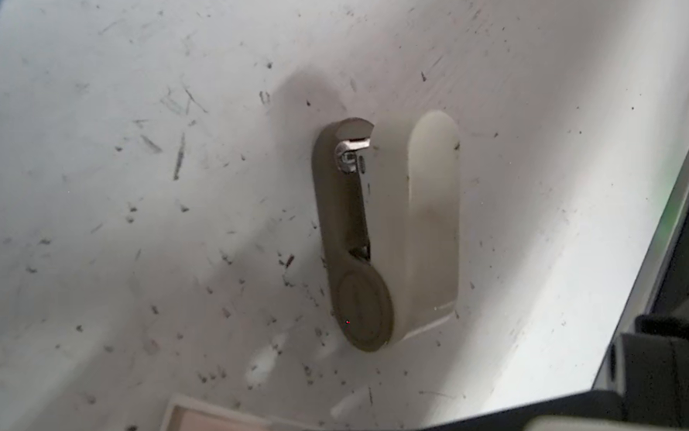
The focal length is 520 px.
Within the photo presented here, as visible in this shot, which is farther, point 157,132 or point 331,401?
point 331,401

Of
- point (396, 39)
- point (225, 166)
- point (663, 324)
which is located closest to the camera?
point (663, 324)

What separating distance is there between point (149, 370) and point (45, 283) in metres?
0.03

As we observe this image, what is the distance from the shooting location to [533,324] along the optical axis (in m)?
0.23

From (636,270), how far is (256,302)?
24.5 cm

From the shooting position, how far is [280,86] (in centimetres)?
15.8

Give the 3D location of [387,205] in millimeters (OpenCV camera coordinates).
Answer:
(12, -3, 142)

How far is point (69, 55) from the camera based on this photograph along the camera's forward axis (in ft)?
0.40

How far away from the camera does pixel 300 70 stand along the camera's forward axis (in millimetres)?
162

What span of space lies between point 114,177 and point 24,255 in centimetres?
2.5

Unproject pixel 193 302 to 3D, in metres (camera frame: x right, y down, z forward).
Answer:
(-0.040, 0.021, 0.139)

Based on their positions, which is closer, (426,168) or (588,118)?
(426,168)

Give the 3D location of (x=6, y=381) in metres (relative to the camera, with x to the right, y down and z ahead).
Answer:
(-0.072, 0.033, 0.114)

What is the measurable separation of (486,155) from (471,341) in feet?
0.23

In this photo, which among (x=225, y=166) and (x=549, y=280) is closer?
(x=225, y=166)

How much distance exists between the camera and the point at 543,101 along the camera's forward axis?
247mm

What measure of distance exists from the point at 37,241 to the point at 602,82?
0.919 feet

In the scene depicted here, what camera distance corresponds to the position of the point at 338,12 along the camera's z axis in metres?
0.17

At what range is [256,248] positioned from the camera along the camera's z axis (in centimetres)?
15.1

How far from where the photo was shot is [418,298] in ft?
0.48

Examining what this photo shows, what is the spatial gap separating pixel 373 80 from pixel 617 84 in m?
0.19

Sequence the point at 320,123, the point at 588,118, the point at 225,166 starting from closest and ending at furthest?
1. the point at 225,166
2. the point at 320,123
3. the point at 588,118

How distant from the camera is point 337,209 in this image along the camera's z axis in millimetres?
162
